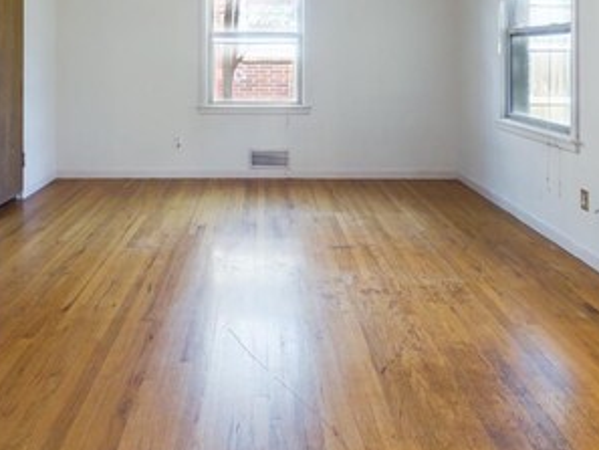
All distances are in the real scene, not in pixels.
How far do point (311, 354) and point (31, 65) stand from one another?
445 cm

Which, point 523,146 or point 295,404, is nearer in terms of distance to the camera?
point 295,404

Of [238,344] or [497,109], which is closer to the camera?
[238,344]

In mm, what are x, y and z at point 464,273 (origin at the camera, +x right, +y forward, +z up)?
(893, 4529, -258)

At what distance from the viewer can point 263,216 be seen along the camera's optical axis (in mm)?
6028

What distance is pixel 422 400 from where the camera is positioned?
9.34 ft

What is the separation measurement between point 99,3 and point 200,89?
1.22 meters

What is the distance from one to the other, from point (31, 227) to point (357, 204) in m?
2.51

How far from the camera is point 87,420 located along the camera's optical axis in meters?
2.63

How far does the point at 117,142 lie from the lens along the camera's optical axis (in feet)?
25.2

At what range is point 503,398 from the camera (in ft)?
9.43

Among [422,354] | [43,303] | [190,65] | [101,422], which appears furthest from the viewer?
[190,65]

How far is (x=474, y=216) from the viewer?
20.0 ft

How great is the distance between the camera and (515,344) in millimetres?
3423

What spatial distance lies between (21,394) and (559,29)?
13.1 feet

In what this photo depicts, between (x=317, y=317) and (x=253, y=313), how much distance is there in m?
0.29

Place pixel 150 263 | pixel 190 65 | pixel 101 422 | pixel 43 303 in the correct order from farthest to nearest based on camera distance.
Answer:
pixel 190 65, pixel 150 263, pixel 43 303, pixel 101 422

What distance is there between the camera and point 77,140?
7.65m

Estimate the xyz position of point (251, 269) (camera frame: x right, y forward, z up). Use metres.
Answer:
(-0.27, 4.54, -0.24)

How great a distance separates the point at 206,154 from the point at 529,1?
3.30m

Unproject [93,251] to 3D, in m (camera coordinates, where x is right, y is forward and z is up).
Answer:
(-1.24, 4.92, -0.15)

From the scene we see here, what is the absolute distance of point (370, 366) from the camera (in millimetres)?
3150

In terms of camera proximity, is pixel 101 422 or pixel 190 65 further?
pixel 190 65
